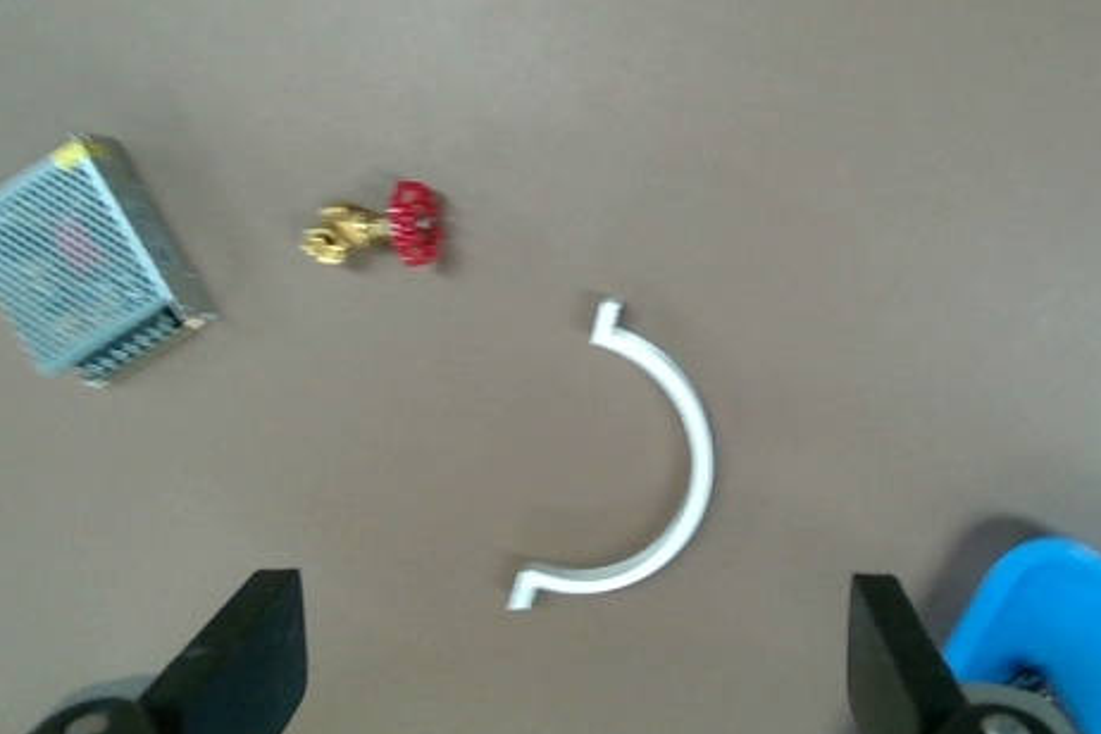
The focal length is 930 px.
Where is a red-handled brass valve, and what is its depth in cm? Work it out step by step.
Position in the image: (406, 227)
Edges: (322, 224), (439, 224)
Span in the image = 439 - 322 = 117 px
Real span: about 6.9 cm
Distance = focal length * real span / span in the image = 930 * 6.9 / 117 = 54.8 cm
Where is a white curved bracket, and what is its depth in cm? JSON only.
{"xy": [539, 575], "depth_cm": 56.3}
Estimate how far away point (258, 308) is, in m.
0.585
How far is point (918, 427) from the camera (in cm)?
56.1
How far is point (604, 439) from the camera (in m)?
0.575
